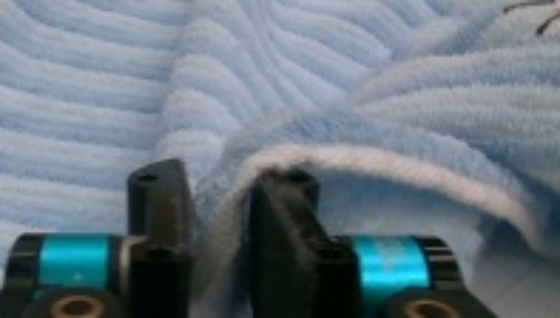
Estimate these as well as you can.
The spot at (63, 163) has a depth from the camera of 18.8 cm.
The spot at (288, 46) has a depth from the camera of 24.2 cm.
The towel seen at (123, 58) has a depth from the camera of 22.7 cm.
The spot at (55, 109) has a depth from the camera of 20.4 cm.
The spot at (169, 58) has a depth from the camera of 23.2 cm.
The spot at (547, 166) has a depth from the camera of 16.3 cm.
